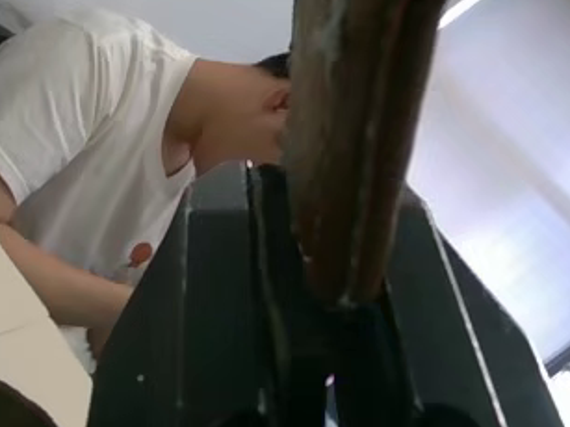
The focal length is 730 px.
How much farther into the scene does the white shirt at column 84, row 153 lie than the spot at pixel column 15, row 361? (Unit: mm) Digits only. 362
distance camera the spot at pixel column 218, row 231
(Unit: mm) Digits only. 72
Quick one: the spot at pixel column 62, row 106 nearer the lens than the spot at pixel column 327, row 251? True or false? false
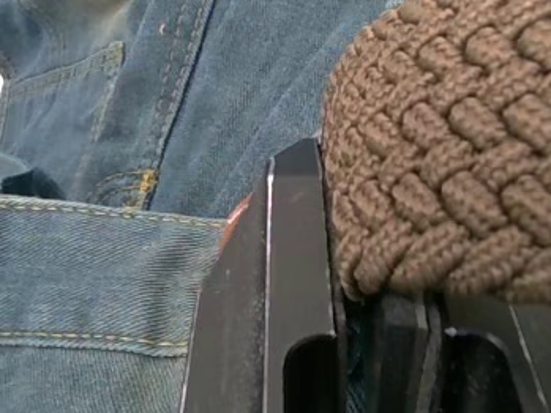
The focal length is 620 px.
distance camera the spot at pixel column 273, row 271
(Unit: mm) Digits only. 64
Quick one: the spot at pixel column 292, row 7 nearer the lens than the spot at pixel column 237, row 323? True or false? false
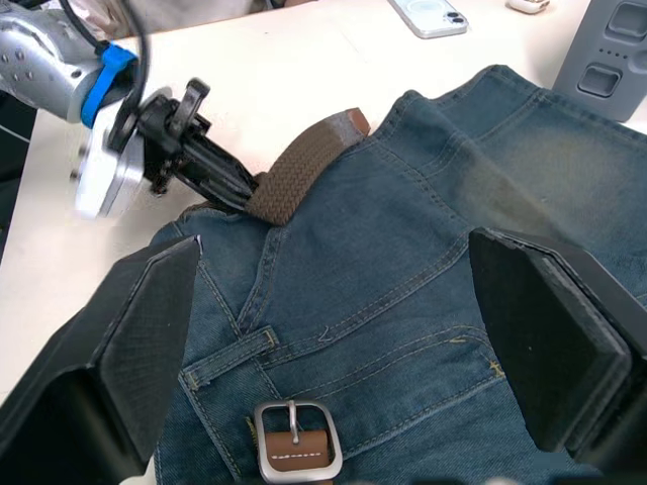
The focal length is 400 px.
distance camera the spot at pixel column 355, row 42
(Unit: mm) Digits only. 531
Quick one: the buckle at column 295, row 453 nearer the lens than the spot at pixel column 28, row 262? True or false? true
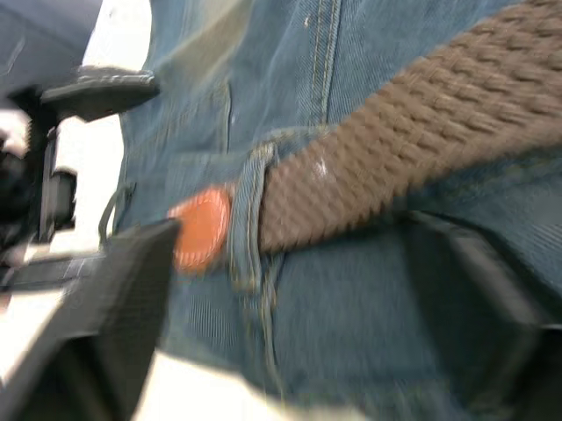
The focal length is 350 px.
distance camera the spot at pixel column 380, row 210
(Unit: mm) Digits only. 96
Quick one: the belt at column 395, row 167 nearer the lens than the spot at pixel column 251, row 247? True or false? true
